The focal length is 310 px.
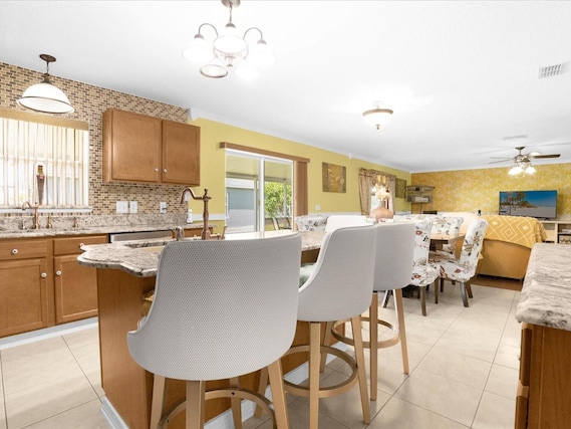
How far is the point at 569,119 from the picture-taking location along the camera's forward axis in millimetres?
4534

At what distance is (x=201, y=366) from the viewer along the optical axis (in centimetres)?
83

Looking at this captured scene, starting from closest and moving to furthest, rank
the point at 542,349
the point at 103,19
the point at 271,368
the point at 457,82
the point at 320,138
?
the point at 542,349, the point at 271,368, the point at 103,19, the point at 457,82, the point at 320,138

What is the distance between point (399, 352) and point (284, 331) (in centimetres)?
185

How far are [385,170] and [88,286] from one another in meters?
7.90

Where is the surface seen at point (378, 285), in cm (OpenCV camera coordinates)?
(56, 43, 184)

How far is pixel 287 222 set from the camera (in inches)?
225

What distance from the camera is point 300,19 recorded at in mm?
2187

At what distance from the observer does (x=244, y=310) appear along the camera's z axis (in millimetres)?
848

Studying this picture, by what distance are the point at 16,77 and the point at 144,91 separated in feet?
3.73

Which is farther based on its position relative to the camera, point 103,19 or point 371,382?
point 103,19

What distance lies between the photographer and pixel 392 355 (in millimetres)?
2377

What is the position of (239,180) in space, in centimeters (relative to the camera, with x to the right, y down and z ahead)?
(-74, -55, 487)

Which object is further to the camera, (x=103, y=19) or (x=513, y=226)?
(x=513, y=226)

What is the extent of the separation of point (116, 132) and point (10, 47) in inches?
39.9

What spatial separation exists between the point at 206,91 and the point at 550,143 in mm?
6727

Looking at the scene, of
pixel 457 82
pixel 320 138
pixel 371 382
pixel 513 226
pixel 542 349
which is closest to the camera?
pixel 542 349

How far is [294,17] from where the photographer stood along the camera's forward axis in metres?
2.16

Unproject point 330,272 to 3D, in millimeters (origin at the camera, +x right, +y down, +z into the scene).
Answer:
(190, 246, 1293)

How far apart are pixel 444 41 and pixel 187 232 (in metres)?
3.09

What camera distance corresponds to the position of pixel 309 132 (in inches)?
210

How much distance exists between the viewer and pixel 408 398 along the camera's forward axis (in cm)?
183

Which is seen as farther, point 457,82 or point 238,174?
point 238,174
